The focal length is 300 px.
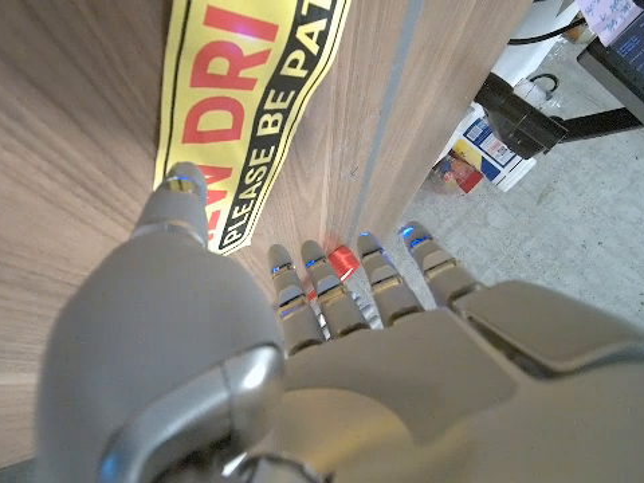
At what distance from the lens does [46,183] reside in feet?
0.37

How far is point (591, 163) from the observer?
1.20 meters

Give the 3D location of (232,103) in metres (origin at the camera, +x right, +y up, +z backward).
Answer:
(-0.048, 0.067, -0.159)

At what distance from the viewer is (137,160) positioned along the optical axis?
5.45 inches

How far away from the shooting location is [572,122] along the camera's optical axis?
694 mm

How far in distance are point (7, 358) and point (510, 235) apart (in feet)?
4.09

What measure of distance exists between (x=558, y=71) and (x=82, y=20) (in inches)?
62.82

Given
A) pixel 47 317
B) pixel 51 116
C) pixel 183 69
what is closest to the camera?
pixel 51 116

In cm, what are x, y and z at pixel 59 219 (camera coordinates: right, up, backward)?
(-12.1, 0.9, -12.8)

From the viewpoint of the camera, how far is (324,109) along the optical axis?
226 mm

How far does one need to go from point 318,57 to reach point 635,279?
1.35 meters

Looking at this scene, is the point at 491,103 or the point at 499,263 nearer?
the point at 491,103

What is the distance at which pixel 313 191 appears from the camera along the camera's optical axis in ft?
1.03

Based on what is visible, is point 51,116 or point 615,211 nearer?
point 51,116

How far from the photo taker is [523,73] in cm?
101.7

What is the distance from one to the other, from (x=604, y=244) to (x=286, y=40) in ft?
4.40

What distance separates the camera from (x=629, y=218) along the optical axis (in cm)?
112.6

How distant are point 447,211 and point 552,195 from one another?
14.84 inches

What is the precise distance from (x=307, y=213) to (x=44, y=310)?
0.24m

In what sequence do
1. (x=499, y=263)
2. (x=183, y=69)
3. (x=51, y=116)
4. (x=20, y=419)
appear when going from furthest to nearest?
1. (x=499, y=263)
2. (x=20, y=419)
3. (x=183, y=69)
4. (x=51, y=116)

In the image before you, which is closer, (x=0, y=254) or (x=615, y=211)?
(x=0, y=254)

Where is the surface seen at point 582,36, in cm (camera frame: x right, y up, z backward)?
(84.9, 61.4, -108.8)

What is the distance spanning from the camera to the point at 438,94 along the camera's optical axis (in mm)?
386
